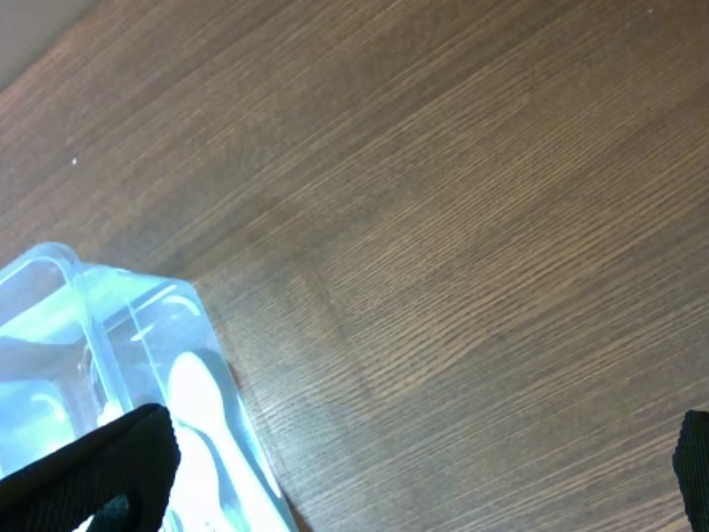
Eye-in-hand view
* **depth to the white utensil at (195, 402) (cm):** 32.7
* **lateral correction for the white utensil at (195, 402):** left
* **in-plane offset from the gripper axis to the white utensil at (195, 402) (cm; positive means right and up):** [-14.8, -15.6]
